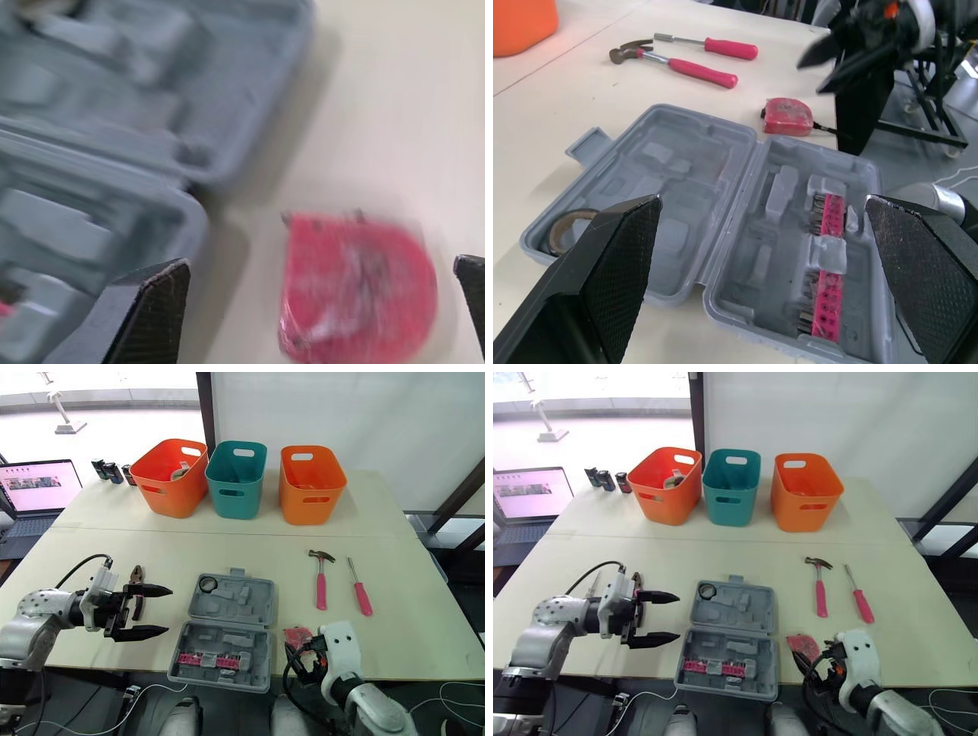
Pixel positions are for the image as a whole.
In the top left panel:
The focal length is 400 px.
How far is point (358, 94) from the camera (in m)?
0.191
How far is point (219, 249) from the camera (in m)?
0.172
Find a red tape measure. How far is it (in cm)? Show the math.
Location: (364, 293)
Edges: (282, 289), (436, 295)
Apparent size = √((436 − 282)² + (295 − 289)²) = 154 px
True size ≈ 5.8 cm
Depth = focal length × true size / apparent size = 400 × 5.8 / 154 = 15.1 cm
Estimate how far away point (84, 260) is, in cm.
17.1
